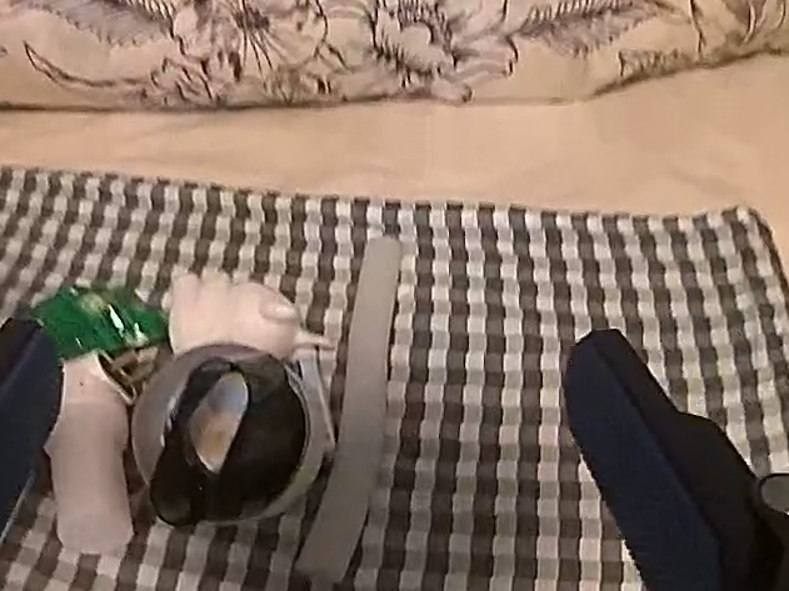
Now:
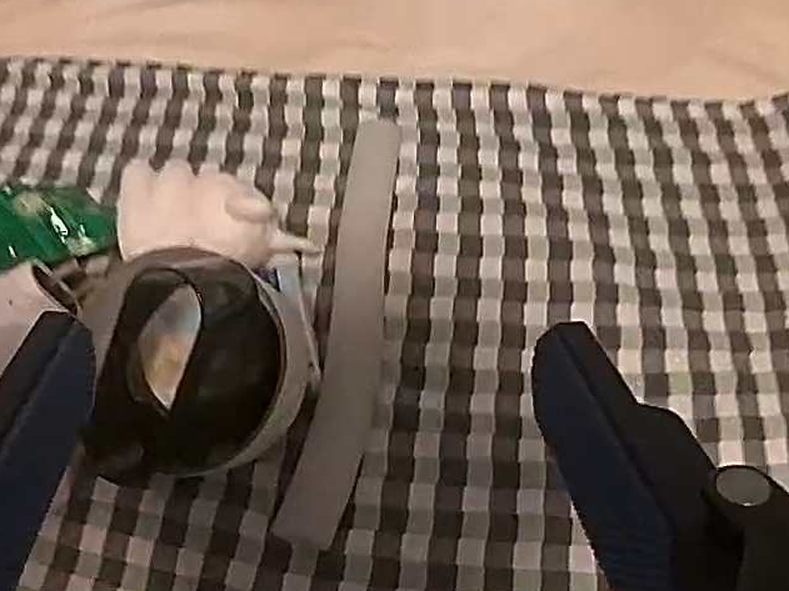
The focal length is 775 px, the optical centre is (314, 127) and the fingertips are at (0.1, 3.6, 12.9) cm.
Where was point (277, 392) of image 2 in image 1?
[301, 459]
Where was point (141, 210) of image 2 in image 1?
[190, 311]
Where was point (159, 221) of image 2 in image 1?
[205, 321]
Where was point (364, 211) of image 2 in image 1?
[371, 313]
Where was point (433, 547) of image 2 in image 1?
[425, 580]
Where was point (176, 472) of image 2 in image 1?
[218, 521]
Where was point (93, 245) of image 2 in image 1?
[145, 339]
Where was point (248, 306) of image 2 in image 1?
[280, 389]
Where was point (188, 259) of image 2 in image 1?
[234, 353]
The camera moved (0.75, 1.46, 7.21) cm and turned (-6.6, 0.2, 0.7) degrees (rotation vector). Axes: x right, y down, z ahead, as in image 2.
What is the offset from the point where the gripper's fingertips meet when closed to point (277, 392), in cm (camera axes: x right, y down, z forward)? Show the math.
In image 1: (301, 459)
Lens distortion: too large to triangulate
Depth by eye ≈ 24.6 cm
Right of the camera ≈ -1.2 cm
Down from the camera ≈ 8.8 cm
From the fingertips = (right, down, depth) − fingertips = (-1.2, 8.8, 24.6) − (0.1, 3.6, 12.9) = (-1.3, 5.2, 11.7) cm
If I closed now, would that point be between the fingertips? no
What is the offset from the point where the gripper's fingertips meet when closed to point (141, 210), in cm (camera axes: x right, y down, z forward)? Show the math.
In image 1: (190, 311)
Lens distortion: small
Without the rotation = (190, 311) rotated by (6.6, -0.2, -0.7) degrees = (191, 220)
Disparity in x = 191 − 141 = 50 px
Pixels from centre = 191 − 314 = -123 px
Depth = (focal length × move right − pixels from centre × move ahead) / disparity = (775 × 0.75 − (-123) × 7.21) / 50 = (581.25 − (-886.83)) / 50 = 1468.08 / 50 = 29.4 cm
Right of the camera = (x − centre x) × depth / focal length = (141 − 314) × 29.4 / 775 = -6.6 cm
Down from the camera = (y − centre y) × depth / focal length = (210 − 127) × 29.4 / 775 = 3.1 cm
From the fingertips = (right, down, depth) − fingertips = (-6.6, 3.1, 29.4) − (0.1, 3.6, 12.9) = (-6.7, -0.5, 16.5) cm
If I closed now, would that point be between the fingertips? no
